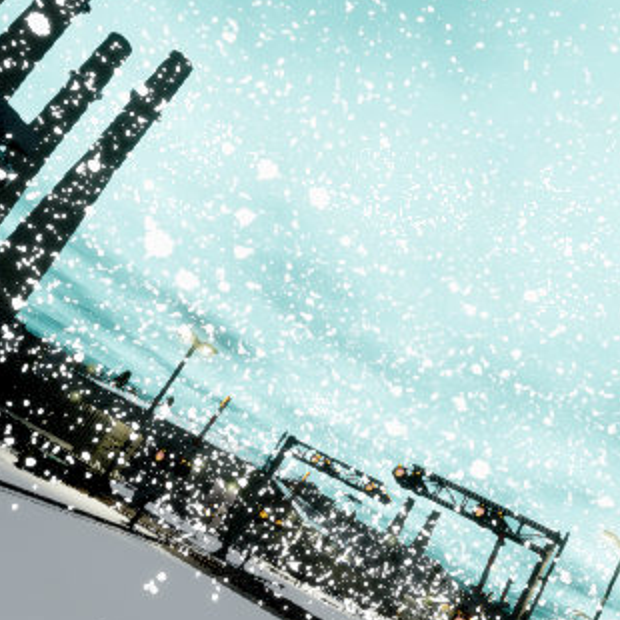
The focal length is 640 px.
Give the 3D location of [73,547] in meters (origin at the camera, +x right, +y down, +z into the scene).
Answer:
(-6.92, 7.24, 19.58)

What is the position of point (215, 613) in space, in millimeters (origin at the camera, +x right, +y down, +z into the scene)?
(-3149, 10164, 20603)

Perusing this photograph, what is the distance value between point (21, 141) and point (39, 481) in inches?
542

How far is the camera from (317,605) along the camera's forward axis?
47.5 metres

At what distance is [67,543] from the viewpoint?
19.7m

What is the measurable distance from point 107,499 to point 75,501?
834 cm

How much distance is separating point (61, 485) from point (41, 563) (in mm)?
18292

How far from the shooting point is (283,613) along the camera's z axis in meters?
28.5

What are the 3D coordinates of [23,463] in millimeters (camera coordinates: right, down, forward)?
(-12291, 7112, 30037)

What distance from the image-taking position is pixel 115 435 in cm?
3688

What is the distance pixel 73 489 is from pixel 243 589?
33.7 feet

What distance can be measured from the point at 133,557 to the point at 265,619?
596 centimetres

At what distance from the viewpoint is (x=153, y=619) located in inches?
605

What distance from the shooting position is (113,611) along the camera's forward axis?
46.8 feet

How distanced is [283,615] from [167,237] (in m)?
28.3

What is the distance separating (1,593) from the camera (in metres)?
11.7

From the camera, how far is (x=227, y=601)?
974 inches

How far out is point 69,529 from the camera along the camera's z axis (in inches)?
886
